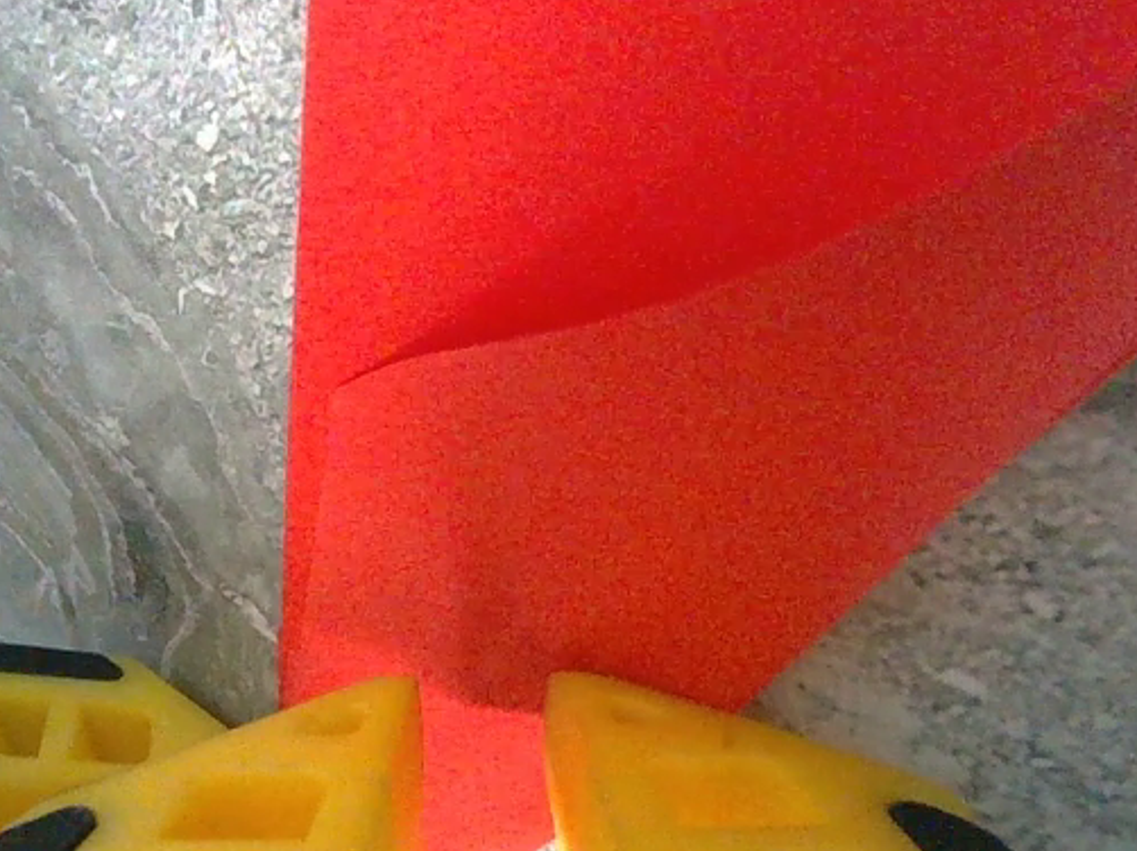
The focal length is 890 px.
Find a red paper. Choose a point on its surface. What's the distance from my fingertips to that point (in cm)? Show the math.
Where the fingertips would meet: at (495, 713), depth ≈ 9.3 cm
Red paper: at (680, 297), depth ≈ 7.1 cm
Ahead = object depth − fingertip depth = 7.1 − 9.3 = -2.2 cm
Right of the fingertips ≈ 1.5 cm
Down from the fingertips ≈ -4.2 cm
Total distance = √(ahead² + right² + down²) = √((-2.2)² + 1.5² + (-4.2)²) = 5.0 cm
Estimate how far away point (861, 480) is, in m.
0.07
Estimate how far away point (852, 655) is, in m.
0.07
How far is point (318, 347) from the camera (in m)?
0.09
